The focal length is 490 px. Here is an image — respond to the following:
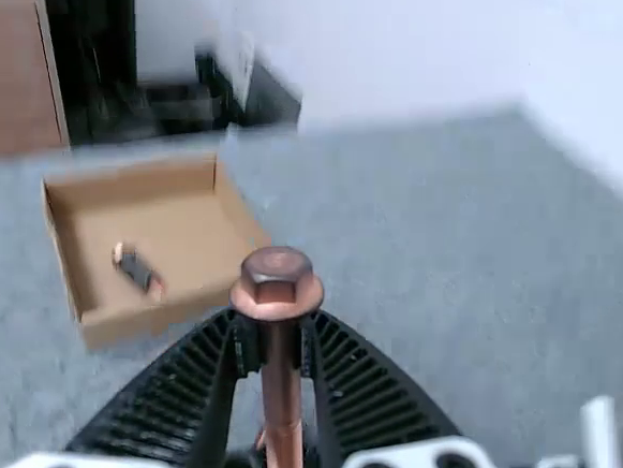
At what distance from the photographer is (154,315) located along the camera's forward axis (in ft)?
1.213

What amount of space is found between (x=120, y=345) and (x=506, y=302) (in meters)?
0.335

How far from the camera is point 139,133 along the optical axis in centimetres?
157.3

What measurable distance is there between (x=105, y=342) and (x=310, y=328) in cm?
30.3

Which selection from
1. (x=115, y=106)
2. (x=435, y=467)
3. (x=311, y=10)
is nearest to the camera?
(x=435, y=467)

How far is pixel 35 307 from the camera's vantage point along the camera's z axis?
393 mm

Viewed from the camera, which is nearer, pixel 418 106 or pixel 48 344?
pixel 48 344

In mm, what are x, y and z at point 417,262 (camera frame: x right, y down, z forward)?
(103, 28, 477)

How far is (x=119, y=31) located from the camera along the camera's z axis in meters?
1.495

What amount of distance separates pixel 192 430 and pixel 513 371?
0.369 m

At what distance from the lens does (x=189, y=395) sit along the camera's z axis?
0.093 meters

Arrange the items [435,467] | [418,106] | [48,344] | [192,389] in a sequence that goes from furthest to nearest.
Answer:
[418,106], [48,344], [192,389], [435,467]

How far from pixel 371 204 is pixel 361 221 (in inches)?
1.27

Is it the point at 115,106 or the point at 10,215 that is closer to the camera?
the point at 10,215

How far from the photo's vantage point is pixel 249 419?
0.345 meters

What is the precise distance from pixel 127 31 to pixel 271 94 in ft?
1.742

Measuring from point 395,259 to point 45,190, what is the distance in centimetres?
31.9

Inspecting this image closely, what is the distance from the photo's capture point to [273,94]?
1.371 meters

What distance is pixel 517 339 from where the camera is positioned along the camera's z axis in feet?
1.383

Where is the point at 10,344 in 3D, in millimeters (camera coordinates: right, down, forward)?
(-233, 85, 369)

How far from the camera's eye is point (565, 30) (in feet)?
2.104

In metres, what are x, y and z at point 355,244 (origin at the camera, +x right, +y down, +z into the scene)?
(0.044, 0.010, 0.486)

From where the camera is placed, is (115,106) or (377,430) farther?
(115,106)
